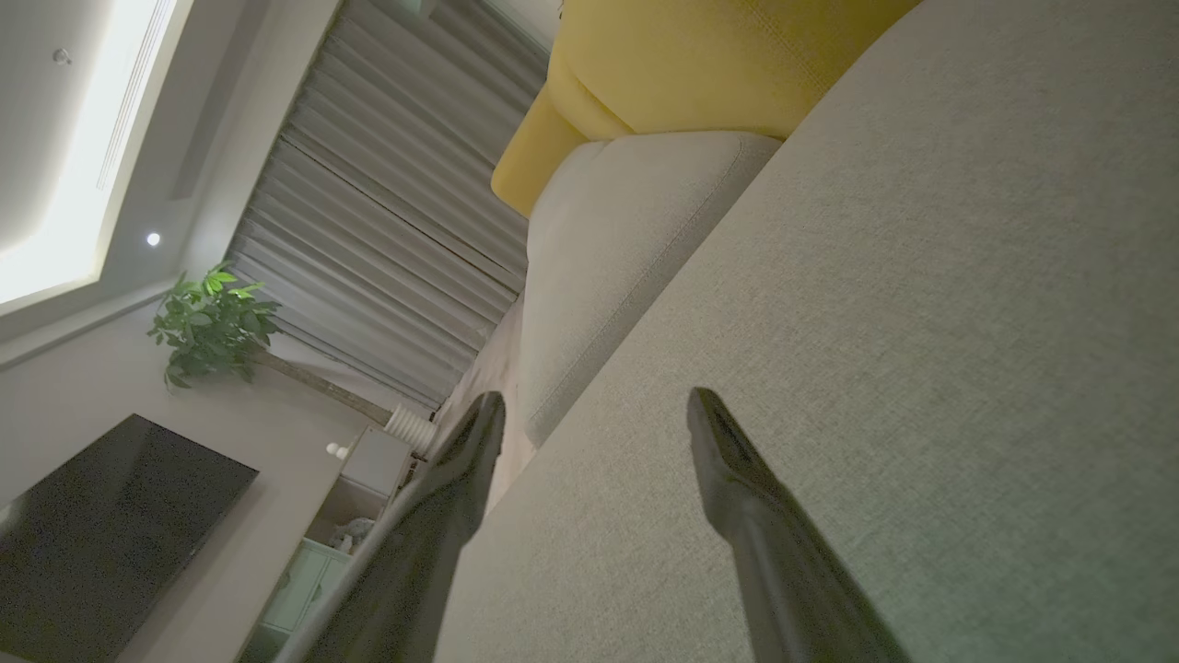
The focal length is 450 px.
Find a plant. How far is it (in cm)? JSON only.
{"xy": [213, 322], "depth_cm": 277.6}
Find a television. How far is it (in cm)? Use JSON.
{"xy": [101, 525], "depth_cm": 192.2}
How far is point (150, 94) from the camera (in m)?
2.230
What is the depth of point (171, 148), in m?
2.701
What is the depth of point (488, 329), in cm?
390.6
